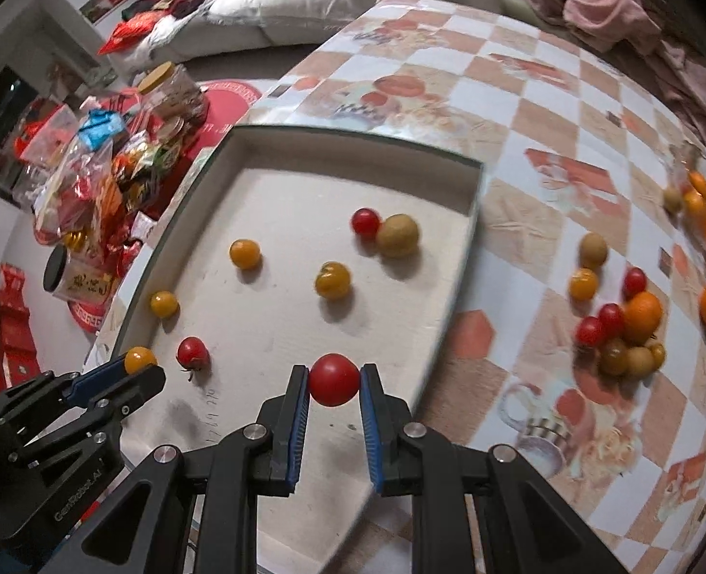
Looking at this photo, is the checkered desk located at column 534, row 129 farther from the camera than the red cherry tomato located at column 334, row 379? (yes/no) yes
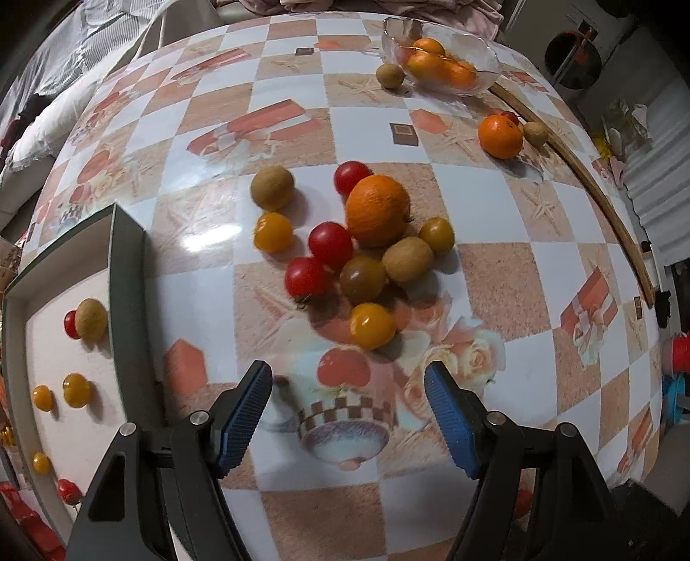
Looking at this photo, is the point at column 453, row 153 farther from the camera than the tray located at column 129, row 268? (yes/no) yes
